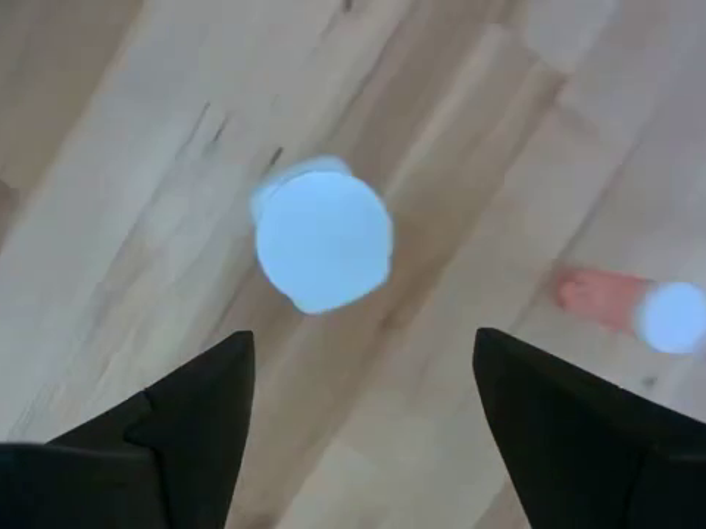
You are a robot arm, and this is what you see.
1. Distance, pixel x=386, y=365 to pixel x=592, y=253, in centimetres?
roughly 11.3 centimetres
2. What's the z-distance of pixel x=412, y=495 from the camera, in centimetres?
roughly 23.7 centimetres
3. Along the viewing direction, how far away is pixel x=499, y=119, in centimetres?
roughly 22.4 centimetres
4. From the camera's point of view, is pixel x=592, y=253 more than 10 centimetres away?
yes
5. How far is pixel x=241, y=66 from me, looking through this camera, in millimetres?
roughly 207 millimetres
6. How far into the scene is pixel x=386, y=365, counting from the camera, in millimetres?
roughly 229 millimetres
